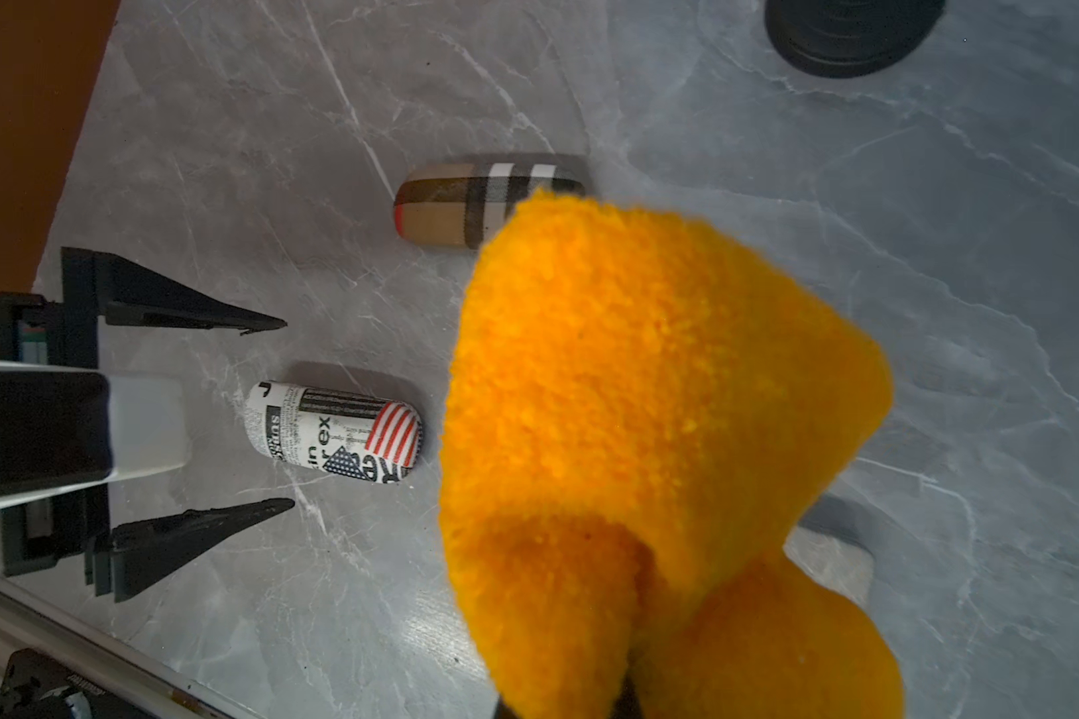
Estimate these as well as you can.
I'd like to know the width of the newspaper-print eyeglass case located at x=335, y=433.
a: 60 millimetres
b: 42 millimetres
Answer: a
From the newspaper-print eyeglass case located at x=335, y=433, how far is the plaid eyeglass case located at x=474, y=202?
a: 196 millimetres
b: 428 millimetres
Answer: a
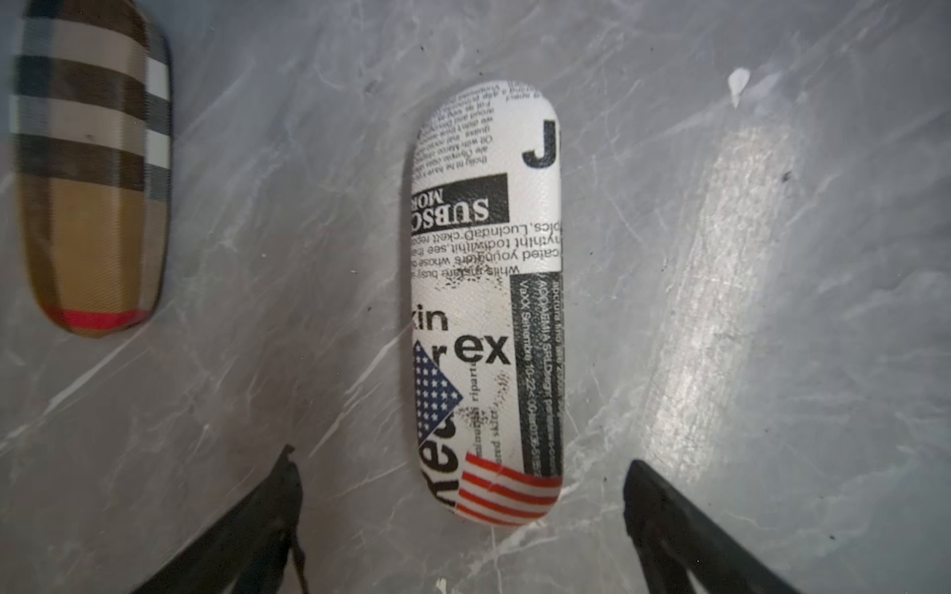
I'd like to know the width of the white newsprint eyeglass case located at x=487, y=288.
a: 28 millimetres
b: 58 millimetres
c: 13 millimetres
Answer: b
